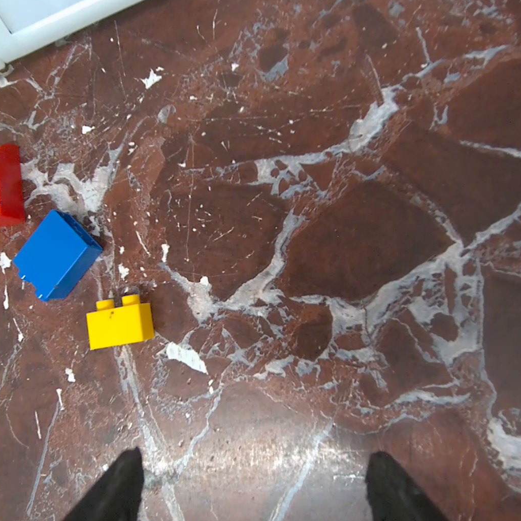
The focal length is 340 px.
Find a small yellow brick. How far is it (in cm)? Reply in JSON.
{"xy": [118, 322], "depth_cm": 18.9}
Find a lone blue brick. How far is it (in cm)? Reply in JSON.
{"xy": [57, 253], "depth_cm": 19.7}
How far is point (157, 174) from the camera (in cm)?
20.7
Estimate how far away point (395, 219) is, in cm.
18.4
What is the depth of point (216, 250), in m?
0.198
